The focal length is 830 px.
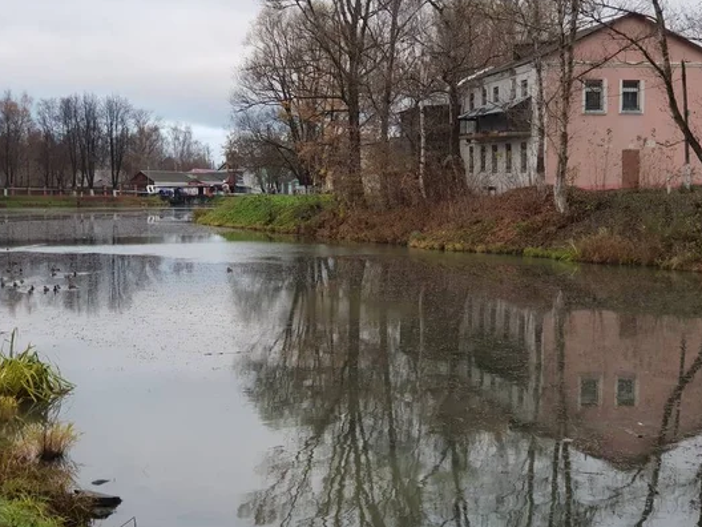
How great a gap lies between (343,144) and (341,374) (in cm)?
3057

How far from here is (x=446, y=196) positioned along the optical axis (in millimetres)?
36922

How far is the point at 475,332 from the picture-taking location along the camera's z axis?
540 inches

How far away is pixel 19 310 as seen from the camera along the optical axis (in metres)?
15.9

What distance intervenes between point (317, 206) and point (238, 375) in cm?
3652

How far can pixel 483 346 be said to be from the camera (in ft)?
40.8

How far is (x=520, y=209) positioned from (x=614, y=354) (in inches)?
787

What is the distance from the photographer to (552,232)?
28.8 meters

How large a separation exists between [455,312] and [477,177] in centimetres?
2420

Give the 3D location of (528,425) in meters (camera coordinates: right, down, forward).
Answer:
(1.78, 1.62, 8.35)

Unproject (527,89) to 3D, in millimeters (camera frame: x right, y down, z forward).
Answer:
(8456, -8328, 39972)

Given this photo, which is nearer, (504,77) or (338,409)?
(338,409)

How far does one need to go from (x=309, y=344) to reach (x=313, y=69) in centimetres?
3335

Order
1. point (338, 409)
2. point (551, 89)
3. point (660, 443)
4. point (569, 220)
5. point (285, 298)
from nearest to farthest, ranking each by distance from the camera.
point (660, 443), point (338, 409), point (285, 298), point (569, 220), point (551, 89)

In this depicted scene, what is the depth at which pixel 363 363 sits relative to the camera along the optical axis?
11323mm

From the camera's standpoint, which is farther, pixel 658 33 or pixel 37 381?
pixel 658 33

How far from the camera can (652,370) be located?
10.8 m

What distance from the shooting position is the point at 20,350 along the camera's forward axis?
11.9 m

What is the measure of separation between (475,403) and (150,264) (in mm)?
18791

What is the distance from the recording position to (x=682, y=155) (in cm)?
3948

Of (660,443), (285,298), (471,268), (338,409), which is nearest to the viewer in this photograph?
(660,443)

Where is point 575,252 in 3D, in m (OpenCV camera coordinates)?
(7.04, -0.36, 26.12)

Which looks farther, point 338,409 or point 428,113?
point 428,113
